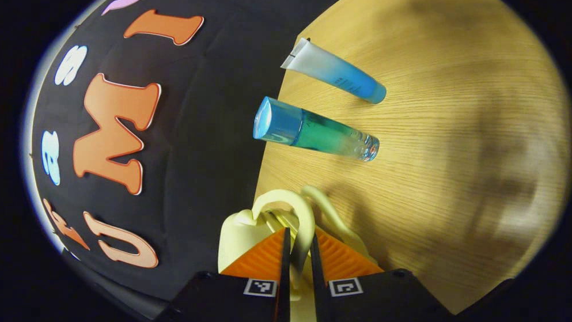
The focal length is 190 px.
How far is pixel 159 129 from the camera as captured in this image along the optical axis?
0.459 meters

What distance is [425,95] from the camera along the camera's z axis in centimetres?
15.6

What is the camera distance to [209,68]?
498 mm

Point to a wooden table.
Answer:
(448, 129)

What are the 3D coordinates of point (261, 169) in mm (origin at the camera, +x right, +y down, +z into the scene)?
(-82, 31, 621)

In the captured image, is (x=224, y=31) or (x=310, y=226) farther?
(x=224, y=31)

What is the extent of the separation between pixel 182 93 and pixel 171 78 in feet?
0.246

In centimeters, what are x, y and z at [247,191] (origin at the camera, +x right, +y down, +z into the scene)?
(-13.2, 12.1, 62.3)

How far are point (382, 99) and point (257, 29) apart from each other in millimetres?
555

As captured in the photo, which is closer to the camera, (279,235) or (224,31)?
(279,235)

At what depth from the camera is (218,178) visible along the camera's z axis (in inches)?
22.39

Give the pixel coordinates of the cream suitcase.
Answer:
[243, 226]

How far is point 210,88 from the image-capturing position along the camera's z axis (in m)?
0.512

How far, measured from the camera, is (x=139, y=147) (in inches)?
17.14

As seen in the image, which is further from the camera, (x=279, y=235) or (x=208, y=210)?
(x=208, y=210)

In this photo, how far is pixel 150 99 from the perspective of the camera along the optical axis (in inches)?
16.75

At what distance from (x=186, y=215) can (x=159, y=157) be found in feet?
0.750

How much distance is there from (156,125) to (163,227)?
0.382 m

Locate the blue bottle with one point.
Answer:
[315,129]

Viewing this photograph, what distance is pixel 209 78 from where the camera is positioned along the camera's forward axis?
19.87 inches
